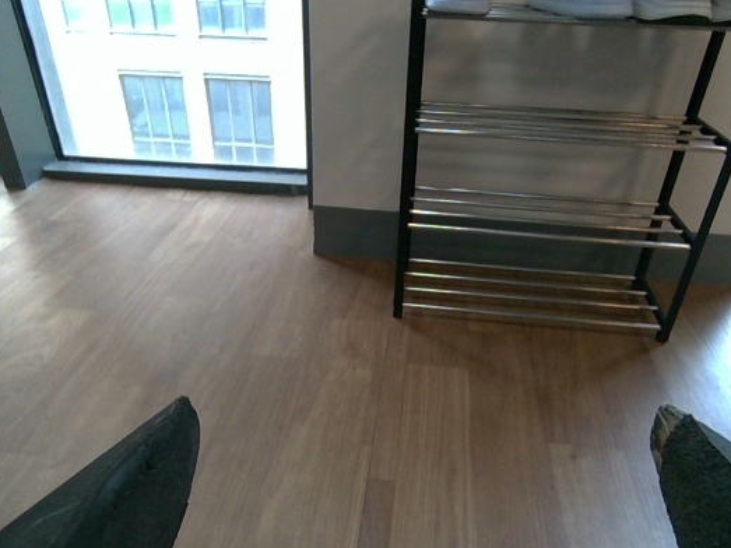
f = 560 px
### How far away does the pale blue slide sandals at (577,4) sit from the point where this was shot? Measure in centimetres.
78.3 cm.

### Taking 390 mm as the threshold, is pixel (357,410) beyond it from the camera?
Yes

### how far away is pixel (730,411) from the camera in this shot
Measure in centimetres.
Close to 81.4 cm.

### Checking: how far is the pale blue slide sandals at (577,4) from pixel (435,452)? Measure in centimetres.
Estimated: 64.9 cm.

